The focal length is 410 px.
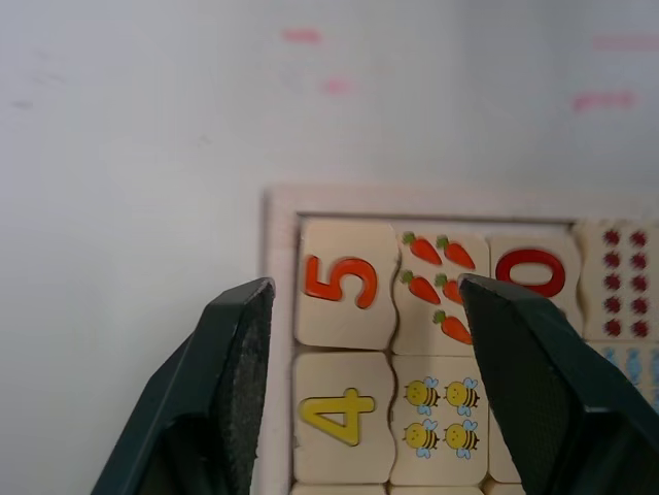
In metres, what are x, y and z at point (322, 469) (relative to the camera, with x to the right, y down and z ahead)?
(-0.002, 0.063, 0.114)

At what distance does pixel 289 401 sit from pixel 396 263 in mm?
51

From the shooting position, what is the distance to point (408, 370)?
0.386 ft

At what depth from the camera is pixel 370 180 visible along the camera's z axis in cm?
12.7

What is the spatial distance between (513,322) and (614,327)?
0.239 feet

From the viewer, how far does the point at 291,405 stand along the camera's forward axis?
4.63 inches

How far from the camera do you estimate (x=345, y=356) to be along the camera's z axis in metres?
0.118

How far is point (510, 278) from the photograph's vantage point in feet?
0.398

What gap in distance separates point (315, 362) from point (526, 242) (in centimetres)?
7.3

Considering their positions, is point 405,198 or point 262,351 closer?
point 262,351

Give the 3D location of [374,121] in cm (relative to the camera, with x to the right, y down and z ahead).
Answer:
(1.4, -4.0, 13.0)

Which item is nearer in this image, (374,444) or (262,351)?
(262,351)

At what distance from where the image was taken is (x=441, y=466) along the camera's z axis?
4.52 inches

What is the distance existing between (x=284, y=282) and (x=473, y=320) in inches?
2.19

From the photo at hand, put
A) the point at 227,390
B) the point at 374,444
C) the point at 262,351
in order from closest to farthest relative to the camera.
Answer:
the point at 227,390, the point at 262,351, the point at 374,444

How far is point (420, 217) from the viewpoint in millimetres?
125

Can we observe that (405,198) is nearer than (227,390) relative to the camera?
No

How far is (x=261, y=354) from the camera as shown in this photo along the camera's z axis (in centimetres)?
8.1

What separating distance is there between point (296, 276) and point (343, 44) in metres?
0.077

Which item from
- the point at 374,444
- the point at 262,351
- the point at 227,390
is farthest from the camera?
the point at 374,444

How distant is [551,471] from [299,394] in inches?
2.76

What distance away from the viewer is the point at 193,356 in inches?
2.48

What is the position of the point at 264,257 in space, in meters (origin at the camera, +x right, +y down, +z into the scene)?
(-0.020, 0.003, 0.124)
